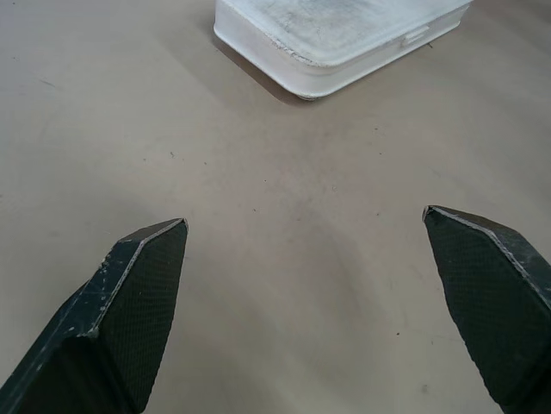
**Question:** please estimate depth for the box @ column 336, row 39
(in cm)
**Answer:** 18.4

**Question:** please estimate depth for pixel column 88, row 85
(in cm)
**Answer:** 17.0

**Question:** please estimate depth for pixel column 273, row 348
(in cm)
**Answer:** 11.9

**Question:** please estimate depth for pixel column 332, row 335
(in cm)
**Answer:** 12.6

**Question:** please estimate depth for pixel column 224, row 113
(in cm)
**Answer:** 17.6

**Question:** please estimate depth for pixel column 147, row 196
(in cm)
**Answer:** 14.3

